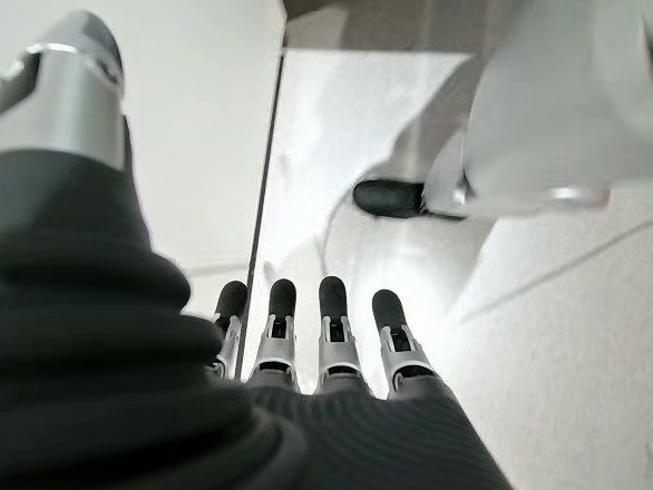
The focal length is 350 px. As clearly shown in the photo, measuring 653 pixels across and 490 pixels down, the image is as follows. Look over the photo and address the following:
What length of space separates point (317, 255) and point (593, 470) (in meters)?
0.509

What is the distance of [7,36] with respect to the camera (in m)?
0.151

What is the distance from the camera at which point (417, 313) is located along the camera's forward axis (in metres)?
0.593

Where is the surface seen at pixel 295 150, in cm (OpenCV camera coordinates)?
(-5.5, -16.8, 60.8)

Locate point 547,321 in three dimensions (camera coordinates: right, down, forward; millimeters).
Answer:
(339, 116, 597)

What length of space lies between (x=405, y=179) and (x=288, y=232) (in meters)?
0.218

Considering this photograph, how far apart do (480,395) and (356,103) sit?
512 millimetres

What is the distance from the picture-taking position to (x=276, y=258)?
1.971ft

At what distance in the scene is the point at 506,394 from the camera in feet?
1.923

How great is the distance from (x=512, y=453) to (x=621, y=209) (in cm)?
40.9

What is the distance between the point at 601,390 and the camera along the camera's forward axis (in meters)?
0.593

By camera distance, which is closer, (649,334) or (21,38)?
(21,38)

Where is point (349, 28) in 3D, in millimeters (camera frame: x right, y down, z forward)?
(39, -386, 612)

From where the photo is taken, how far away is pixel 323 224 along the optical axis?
23.71 inches

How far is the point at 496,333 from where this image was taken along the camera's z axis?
23.32 inches

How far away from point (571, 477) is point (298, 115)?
70.0cm

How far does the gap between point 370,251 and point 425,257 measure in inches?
3.43

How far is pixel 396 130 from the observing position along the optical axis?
605 mm

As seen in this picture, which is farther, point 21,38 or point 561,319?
point 561,319

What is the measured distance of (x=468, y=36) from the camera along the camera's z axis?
60.9 cm
